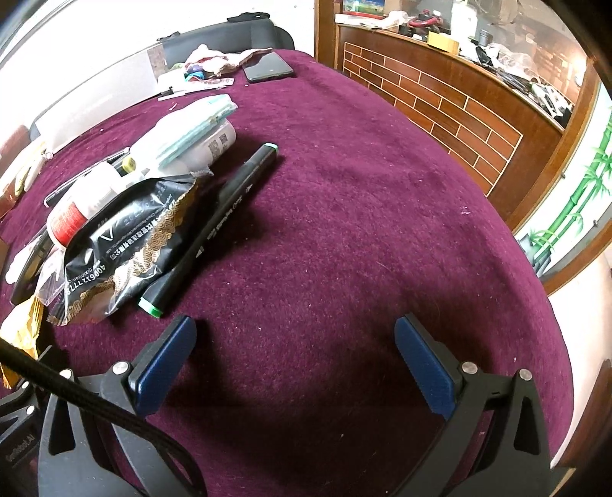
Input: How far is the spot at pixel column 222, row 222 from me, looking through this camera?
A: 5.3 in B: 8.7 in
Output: A: 5.3 in
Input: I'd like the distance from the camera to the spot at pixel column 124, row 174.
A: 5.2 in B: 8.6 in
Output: A: 5.2 in
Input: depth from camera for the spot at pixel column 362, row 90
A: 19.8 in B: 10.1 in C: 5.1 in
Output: B: 10.1 in
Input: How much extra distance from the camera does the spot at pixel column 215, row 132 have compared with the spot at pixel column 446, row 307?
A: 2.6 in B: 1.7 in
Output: B: 1.7 in
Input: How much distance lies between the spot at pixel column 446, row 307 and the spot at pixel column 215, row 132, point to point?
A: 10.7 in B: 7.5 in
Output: B: 7.5 in
